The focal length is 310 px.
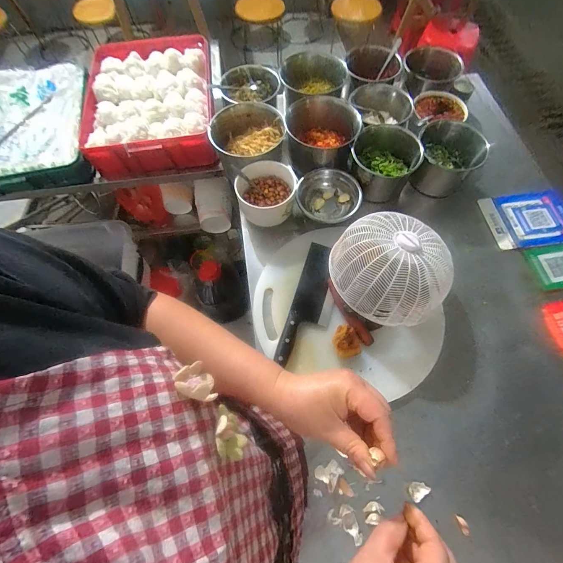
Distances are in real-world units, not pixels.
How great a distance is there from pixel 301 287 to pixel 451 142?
529 millimetres

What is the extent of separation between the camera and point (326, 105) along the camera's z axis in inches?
30.46

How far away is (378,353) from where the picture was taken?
0.600 metres

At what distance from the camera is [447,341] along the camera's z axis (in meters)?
0.612

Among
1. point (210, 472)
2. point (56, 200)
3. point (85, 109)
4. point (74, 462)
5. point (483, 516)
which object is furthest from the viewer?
point (56, 200)

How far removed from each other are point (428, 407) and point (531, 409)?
190 mm

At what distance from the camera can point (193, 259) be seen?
1.295 m

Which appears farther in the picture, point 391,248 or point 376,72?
point 376,72

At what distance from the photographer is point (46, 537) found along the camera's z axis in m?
0.138

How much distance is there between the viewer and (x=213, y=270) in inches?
46.54

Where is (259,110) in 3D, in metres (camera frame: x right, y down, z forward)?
(-0.055, -0.440, 0.795)

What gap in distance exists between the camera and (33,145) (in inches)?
35.76

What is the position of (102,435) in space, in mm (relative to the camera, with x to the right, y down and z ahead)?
(-96, 82, 166)

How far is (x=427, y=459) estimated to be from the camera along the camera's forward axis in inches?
21.12

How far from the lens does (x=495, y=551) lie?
48.7cm

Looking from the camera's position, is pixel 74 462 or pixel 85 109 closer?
pixel 74 462

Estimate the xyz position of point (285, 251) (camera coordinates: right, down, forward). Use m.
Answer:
(0.010, -0.070, 0.720)

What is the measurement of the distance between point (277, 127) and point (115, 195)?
0.717 meters

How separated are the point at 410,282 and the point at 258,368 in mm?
337

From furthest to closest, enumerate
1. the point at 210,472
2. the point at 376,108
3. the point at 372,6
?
the point at 372,6, the point at 376,108, the point at 210,472

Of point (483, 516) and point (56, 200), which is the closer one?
point (483, 516)

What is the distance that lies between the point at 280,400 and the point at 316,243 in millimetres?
465

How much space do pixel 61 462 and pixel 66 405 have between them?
2.7 cm
